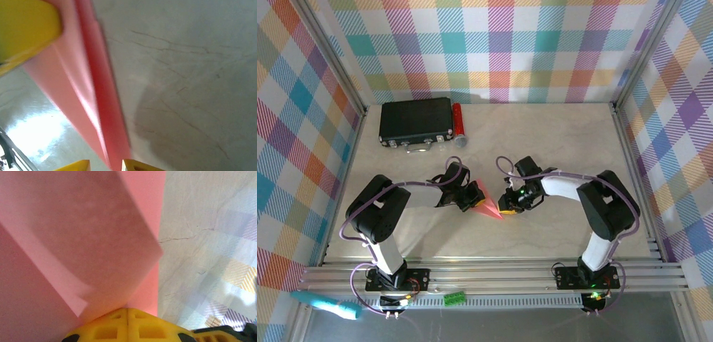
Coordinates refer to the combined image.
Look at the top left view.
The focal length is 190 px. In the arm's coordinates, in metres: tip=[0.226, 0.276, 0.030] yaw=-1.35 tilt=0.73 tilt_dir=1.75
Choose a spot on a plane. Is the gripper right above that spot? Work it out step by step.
Plane: at (96, 94)
Where the gripper would land: (130, 148)
Gap right in the image ≈ -0.023 m
Gap up in the image ≈ 0.028 m
Image right, in the arm's axes = (cos(yaw), sin(yaw)) = (cos(-1.35), sin(-1.35)) = (0.219, -0.976)
Image up, in the arm's axes = (-sin(yaw), cos(yaw)) = (0.976, 0.219)
Move = gap right × image right + gap up × image up = -0.023 × (0.219, -0.976) + 0.028 × (0.976, 0.219) = (0.022, 0.029) m
Target = tip + move = (0.226, 0.276) + (0.022, 0.029) = (0.248, 0.305) m
Distance to move = √(0.022² + 0.029²) = 0.036 m
Lined up (within 0.02 m)? 0.036 ≥ 0.02, so no
